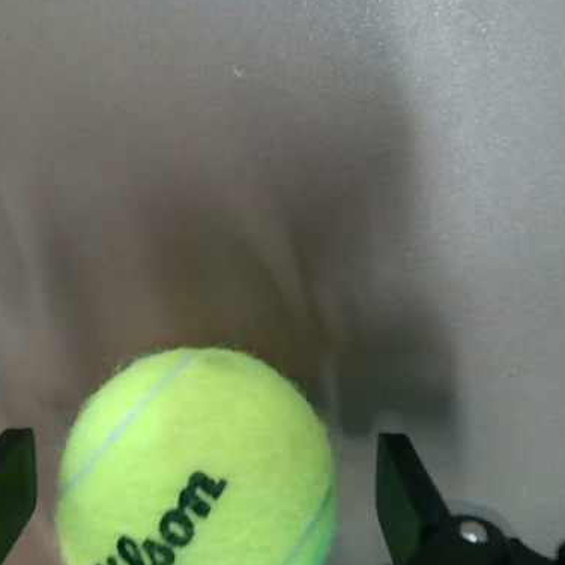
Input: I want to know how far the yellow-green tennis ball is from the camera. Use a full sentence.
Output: Measured from the camera, the yellow-green tennis ball is 12.3 cm away.
